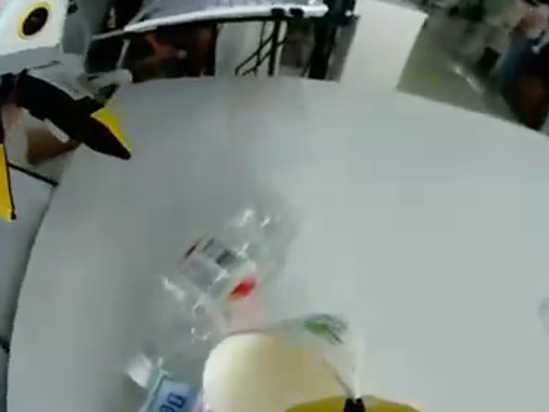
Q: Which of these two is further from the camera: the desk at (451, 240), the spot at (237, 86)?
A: the spot at (237, 86)
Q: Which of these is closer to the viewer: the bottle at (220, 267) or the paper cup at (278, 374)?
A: the paper cup
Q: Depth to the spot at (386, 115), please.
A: 0.463 meters
